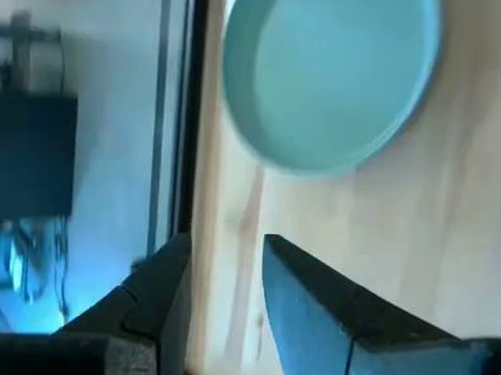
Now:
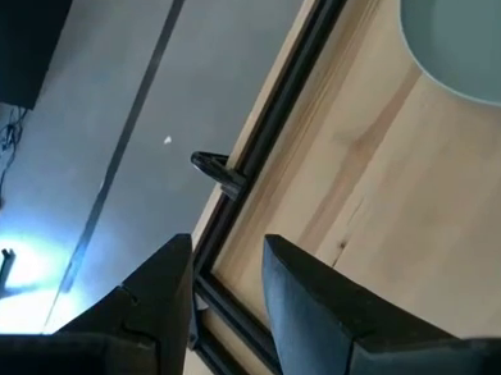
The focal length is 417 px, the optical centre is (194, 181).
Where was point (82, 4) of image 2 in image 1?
[86, 112]
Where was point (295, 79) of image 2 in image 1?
[181, 183]
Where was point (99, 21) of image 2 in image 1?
[103, 123]
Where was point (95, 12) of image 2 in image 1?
[97, 116]
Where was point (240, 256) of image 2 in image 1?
[195, 348]
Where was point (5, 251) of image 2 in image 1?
hidden
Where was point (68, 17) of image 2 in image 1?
[78, 127]
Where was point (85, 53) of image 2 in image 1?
[99, 154]
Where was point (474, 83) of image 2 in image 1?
[296, 160]
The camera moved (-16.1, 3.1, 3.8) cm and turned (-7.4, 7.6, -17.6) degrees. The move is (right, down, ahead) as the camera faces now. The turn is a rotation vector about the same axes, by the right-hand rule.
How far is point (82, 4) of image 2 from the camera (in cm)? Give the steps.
In image 1: (86, 112)
Lens distortion: small
Without the rotation = (86, 112) rotated by (7.4, -7.6, 17.6) degrees = (57, 11)
Parallax in x = 57 - 82 = -25 px
Pixels from centre = 57 - 194 = -137 px
Depth = (focal length · move right - pixels from centre · move ahead) / parallax = (417 · (-16.1) - (-137) · 3.8) / (-25) = (-6713.7 - (-520.6)) / (-25) = -6193.1 / (-25) = 247.7 cm
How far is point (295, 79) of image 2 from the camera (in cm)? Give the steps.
In image 1: (181, 183)
Lens distortion: small
Without the rotation = (181, 183) rotated by (7.4, -7.6, 17.6) degrees = (134, 117)
Parallax in x = 134 - 295 = -161 px
Pixels from centre = 134 - 194 = -60 px
Depth = (focal length · move right - pixels from centre · move ahead) / parallax = (417 · (-16.1) - (-60) · 3.8) / (-161) = (-6713.7 - (-228)) / (-161) = -6485.7 / (-161) = 40.3 cm
